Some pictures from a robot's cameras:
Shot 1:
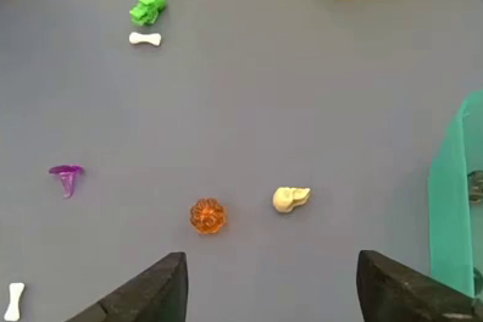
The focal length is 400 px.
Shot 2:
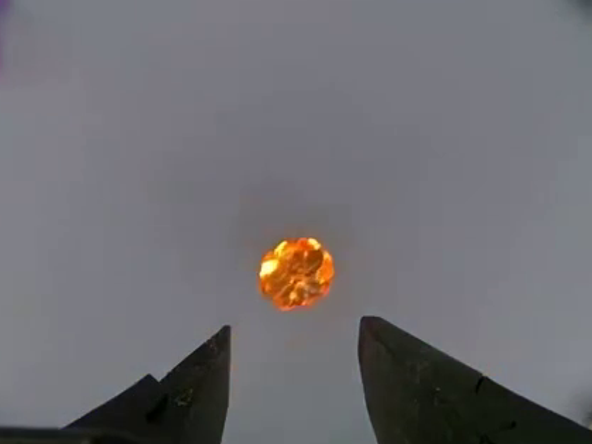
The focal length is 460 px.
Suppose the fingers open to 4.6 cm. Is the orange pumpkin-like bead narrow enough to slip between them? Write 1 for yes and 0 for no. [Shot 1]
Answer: 1
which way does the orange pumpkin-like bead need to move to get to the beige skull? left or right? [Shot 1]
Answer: right
